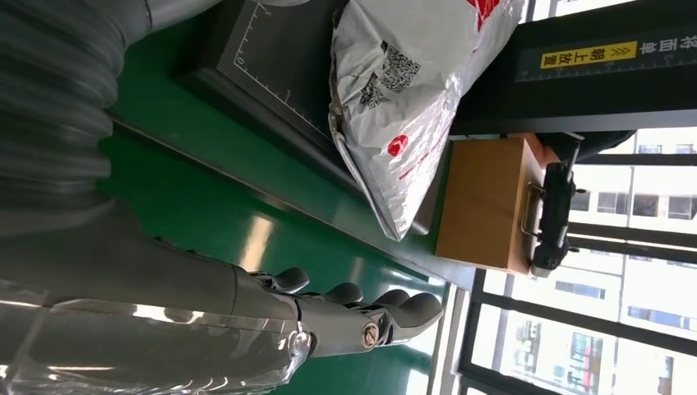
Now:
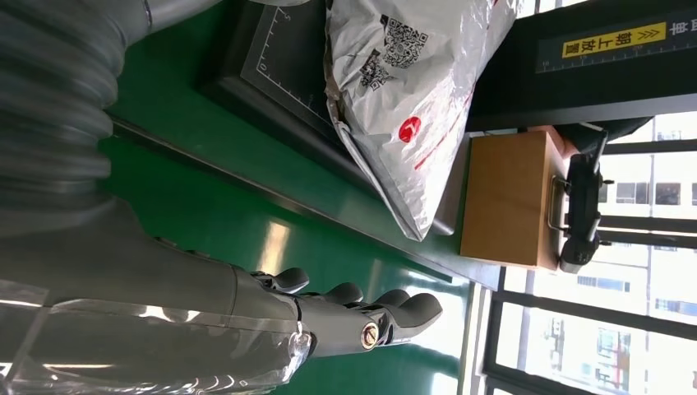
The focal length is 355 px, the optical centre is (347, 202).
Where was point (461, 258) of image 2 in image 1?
[436, 258]
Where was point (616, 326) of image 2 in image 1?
[589, 331]
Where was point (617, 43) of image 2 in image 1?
[592, 58]
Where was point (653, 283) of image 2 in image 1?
[626, 291]
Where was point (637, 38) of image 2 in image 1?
[610, 54]
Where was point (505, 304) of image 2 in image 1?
[484, 306]
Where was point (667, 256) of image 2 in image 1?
[642, 266]
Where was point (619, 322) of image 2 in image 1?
[592, 328]
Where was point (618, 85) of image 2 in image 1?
[590, 98]
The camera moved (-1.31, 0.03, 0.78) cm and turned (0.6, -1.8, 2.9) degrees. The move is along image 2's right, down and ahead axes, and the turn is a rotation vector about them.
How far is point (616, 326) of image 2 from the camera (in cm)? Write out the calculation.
Same point in image 1: (589, 331)
Lens distortion: small
Without the rotation = (589, 331) rotated by (-0.6, 1.8, -2.9) degrees = (613, 325)
Disparity in x = 613 - 616 = -3 px, too small to triangulate
Depth ≈ 247.2 cm
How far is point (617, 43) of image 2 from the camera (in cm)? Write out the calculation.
Same point in image 1: (592, 58)
Lens distortion: small
Without the rotation = (592, 58) rotated by (-0.6, 1.8, -2.9) degrees = (600, 46)
Disparity in x = 600 - 617 = -17 px
Pixels from centre = 600 - 347 = 253 px
Depth = (focal length × move right - pixels from centre × move ahead) / disparity = (355 × (-1.31) - 253 × 0.78) / (-17) = (-465.05 - 197.34) / (-17) = -662.39 / (-17) = 39.0 cm
